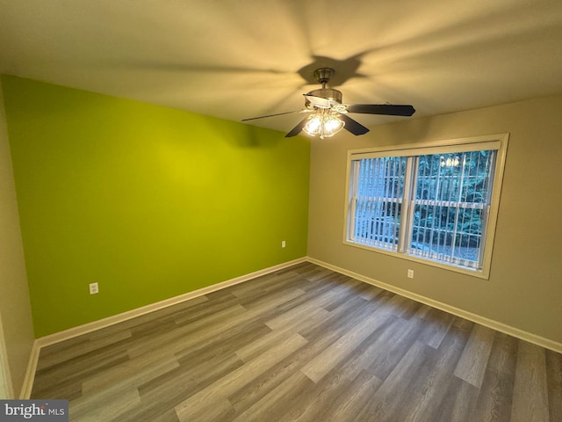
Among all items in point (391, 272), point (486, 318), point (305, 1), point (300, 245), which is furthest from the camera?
point (300, 245)

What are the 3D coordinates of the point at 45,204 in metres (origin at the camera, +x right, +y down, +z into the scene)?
(-2.05, -0.06, 1.93)

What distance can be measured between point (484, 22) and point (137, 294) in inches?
139

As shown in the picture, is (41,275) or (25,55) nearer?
(25,55)

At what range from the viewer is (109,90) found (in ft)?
6.79

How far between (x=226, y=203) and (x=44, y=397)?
2268mm

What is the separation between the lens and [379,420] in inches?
55.7

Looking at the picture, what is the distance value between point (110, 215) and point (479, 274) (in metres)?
4.00

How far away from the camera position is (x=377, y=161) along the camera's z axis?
3.30 m

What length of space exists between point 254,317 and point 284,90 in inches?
93.5

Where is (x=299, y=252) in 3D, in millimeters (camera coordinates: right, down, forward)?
(342, 792, 4211)

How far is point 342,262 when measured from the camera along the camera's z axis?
3748mm

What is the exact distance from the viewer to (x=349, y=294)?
3.05 metres

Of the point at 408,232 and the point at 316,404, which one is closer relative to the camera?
the point at 316,404

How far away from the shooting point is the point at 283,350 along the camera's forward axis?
2008 millimetres

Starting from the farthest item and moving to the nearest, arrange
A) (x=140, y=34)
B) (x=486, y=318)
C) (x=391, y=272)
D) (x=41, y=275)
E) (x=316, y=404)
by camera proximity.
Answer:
(x=391, y=272), (x=486, y=318), (x=41, y=275), (x=316, y=404), (x=140, y=34)

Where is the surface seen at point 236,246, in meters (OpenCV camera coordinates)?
(-0.66, 0.53, 3.30)

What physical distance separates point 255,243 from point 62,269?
2.17m

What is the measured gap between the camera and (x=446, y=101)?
2.24 meters

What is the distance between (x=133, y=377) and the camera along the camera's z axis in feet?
5.57

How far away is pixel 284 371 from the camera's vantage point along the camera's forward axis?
1776mm

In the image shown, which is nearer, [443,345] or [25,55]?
[25,55]

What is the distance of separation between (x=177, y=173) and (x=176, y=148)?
29 cm
